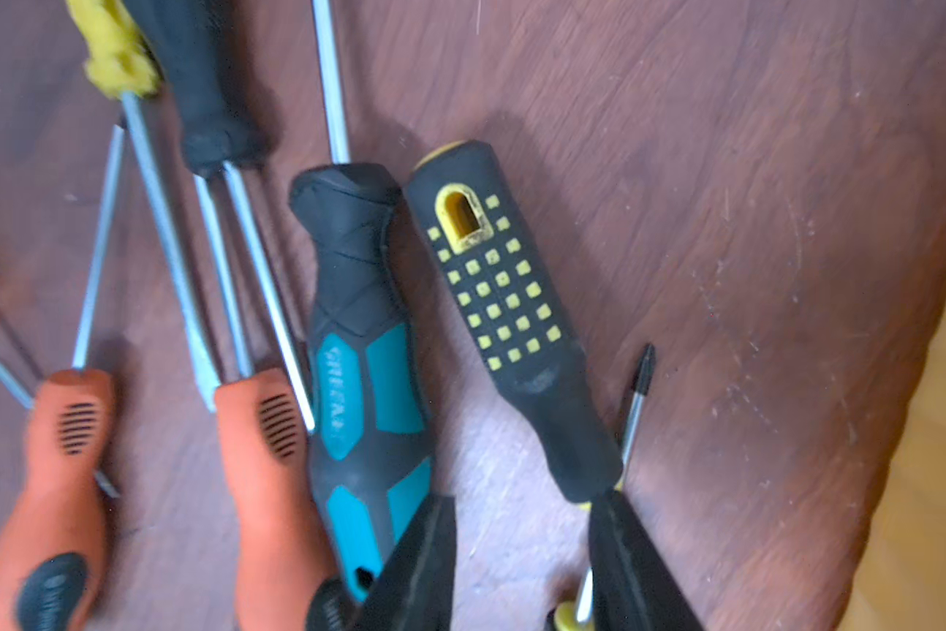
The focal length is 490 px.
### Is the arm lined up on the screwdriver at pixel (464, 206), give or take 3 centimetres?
No

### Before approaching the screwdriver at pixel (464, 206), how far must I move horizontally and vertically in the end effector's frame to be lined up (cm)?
1.7 to the left; 4.1 up

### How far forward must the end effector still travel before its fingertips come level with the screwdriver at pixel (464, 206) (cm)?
5.0

